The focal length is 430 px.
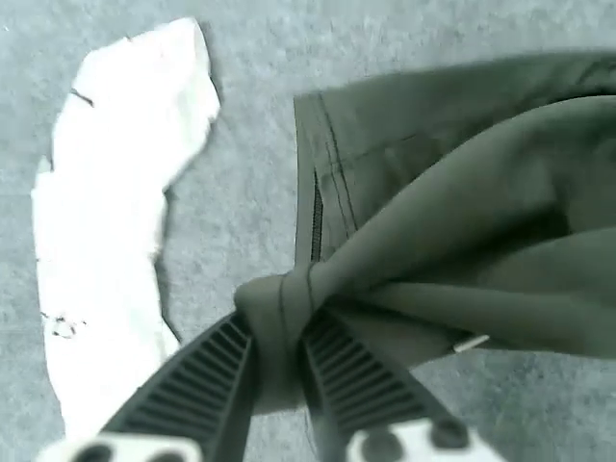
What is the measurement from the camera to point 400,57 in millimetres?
302

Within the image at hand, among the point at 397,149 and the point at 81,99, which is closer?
the point at 397,149

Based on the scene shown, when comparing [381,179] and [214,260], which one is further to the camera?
[214,260]

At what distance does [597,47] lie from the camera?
0.944 feet

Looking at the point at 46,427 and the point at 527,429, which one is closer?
the point at 527,429

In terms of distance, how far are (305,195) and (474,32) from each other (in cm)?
16.2

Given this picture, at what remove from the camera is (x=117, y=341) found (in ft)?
0.911

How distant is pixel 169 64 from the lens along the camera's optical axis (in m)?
0.284

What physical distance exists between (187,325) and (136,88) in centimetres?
16.2

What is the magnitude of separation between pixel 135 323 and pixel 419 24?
27.8cm

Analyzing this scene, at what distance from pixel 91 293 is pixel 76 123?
0.117 m

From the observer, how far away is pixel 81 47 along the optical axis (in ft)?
1.083

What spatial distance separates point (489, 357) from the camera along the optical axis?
275 millimetres

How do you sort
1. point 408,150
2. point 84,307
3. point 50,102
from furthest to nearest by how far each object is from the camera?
point 50,102, point 84,307, point 408,150

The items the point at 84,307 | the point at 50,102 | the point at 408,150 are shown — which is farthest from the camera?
the point at 50,102

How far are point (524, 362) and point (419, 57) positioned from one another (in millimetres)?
212

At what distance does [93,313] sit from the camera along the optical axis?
28.4cm

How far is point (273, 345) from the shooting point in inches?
4.83

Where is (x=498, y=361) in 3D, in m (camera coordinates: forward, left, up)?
(0.275, -0.121, -0.081)

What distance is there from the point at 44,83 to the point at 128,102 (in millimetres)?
94

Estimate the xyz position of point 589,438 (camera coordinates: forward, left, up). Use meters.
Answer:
(0.265, -0.174, -0.127)

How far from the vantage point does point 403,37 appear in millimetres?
304

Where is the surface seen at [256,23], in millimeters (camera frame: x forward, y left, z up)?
(317, 36, 151)
